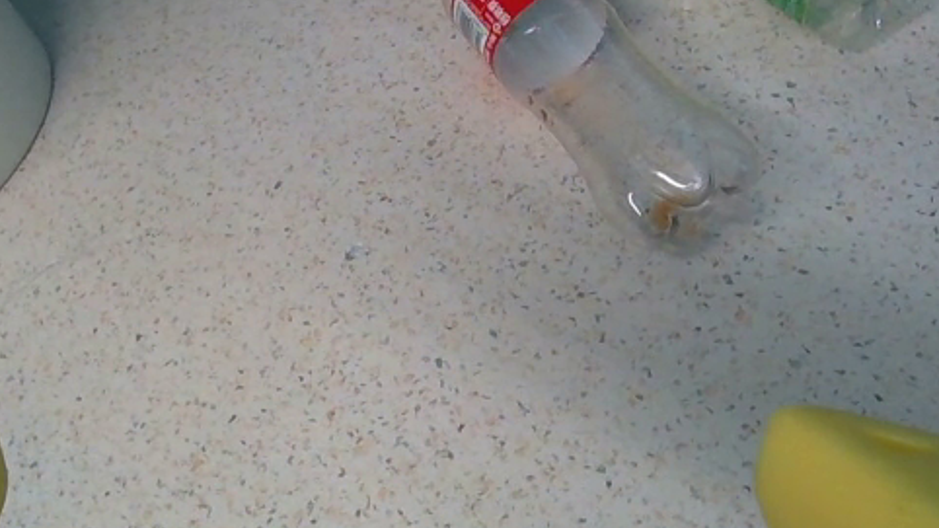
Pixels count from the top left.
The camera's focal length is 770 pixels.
1. My fingers vs the red-labelled bottle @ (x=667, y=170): how far apart, left to right?
About 4.6 in to the right, I think.
2. would 20 in of forward travel leave the gripper short of the red-labelled bottle
Return a boolean.
false
